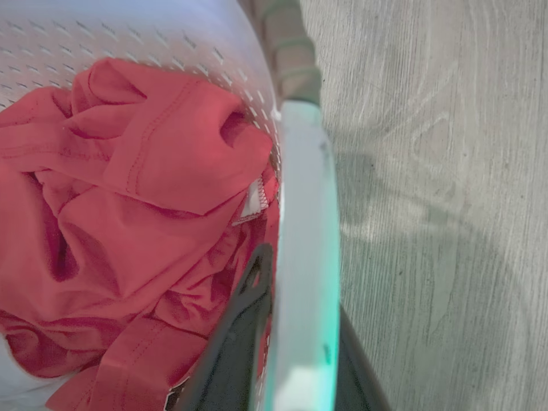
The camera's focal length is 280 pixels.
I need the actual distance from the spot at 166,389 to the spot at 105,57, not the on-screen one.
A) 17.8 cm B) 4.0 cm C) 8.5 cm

A

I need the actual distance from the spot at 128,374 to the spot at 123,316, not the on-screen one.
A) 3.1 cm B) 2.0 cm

A

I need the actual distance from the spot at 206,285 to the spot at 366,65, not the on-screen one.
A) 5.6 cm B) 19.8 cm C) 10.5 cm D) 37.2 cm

B

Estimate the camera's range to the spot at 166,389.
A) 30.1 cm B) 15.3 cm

B

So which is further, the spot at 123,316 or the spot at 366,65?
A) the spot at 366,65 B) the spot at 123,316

A

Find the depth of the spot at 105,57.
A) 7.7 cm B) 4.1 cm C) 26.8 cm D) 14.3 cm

D

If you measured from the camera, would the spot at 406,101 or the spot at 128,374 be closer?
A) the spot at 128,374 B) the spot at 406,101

A

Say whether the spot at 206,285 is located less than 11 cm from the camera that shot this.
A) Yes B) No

B

